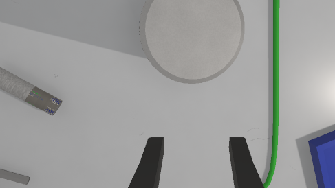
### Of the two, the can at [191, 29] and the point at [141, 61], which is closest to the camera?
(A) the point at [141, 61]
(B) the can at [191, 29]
(B)

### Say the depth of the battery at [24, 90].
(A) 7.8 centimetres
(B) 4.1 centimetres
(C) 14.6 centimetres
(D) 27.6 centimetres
(D)

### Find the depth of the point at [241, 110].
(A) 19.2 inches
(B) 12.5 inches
(B)

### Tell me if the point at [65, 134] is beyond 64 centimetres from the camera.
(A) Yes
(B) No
(B)

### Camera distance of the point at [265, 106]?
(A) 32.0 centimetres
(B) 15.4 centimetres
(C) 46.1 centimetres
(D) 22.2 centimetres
(A)

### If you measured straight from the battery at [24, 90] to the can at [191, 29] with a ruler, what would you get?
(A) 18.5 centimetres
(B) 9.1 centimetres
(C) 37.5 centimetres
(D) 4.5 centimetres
(A)

